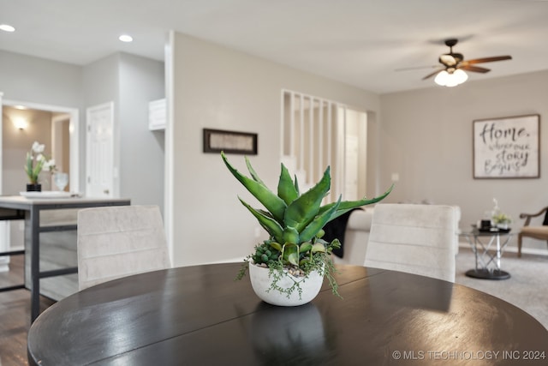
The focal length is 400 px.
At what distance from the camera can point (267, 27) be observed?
4184mm

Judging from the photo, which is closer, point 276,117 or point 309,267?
point 309,267

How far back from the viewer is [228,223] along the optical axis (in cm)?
489

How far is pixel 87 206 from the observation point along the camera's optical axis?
313 cm

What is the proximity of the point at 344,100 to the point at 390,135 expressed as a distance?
134 cm

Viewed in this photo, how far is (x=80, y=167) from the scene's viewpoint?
18.6 feet

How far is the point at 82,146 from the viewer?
5.67 metres

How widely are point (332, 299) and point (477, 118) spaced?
20.3 ft

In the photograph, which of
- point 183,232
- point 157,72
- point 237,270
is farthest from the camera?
point 157,72

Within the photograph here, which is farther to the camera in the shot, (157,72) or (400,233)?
(157,72)

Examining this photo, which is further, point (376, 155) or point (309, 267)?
point (376, 155)

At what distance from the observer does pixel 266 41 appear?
4.62 meters

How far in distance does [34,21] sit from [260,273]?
4.24 metres

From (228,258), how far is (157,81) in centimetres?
255

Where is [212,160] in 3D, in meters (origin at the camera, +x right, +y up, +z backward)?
(-0.72, 0.26, -4.72)

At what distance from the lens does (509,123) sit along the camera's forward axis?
6059mm

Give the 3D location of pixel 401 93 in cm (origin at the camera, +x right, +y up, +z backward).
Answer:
(229, 161, -723)

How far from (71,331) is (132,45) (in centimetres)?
448

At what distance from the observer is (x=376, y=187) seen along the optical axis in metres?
7.46

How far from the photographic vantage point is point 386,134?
7457 millimetres

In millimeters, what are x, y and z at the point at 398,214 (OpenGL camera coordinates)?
(571, -145, -1837)

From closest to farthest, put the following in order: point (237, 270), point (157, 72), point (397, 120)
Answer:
point (237, 270) < point (157, 72) < point (397, 120)

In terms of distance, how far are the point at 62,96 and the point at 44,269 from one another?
2939mm
